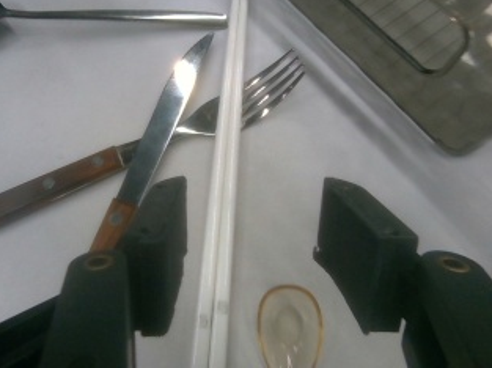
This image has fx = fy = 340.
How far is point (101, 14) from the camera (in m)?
0.204
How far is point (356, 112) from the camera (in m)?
0.181
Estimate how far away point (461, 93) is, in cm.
13.9
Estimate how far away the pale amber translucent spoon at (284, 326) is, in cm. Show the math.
Real span ≈ 2.8 cm
Edges: (258, 326), (323, 326)
Span in pixels = 323 − 258 = 65 px
Distance = focal length × real span / span in pixels = 340 × 2.8 / 65 = 14.6 cm
